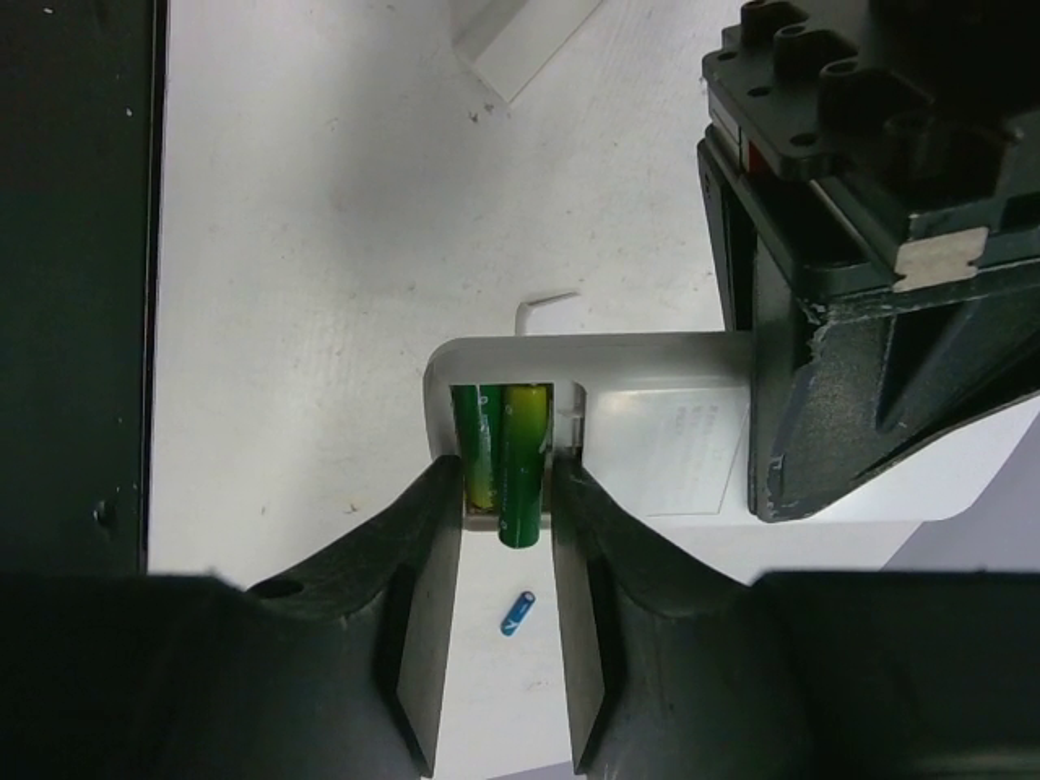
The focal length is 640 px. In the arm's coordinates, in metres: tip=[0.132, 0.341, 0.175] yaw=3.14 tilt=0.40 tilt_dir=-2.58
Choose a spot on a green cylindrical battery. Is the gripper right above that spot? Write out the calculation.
Green cylindrical battery: pixel (525, 421)
Where the gripper would land: (504, 468)
Error right in the picture ≈ 0.003 m
Error up in the picture ≈ 0.018 m
Picture right, in the arm's axes = (cos(yaw), sin(yaw)) = (cos(3.14), sin(3.14)) = (-1.000, 0.002)
Picture up, in the arm's axes = (-sin(yaw), cos(yaw)) = (-0.002, -1.000)
Move = error right × picture right + error up × picture up = 0.003 × (-1.000, 0.002) + 0.018 × (-0.002, -1.000) = (-0.003, -0.018) m
Target = tip + move = (0.132, 0.341) + (-0.003, -0.018) = (0.129, 0.323) m
Length of the move = √((-0.003)² + (-0.018)²) = 0.018 m
Lined up (within 0.02 m)? 0.018 < 0.02, so yes
